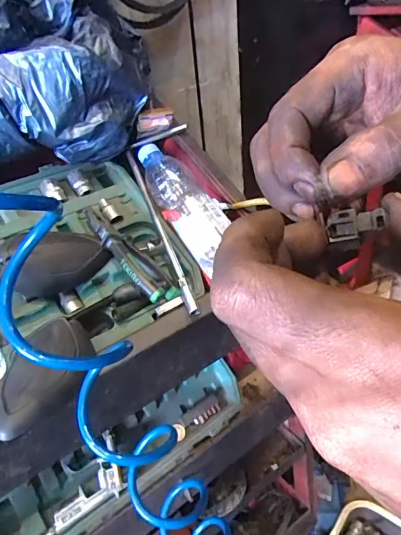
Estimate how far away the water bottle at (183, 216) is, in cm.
56.7
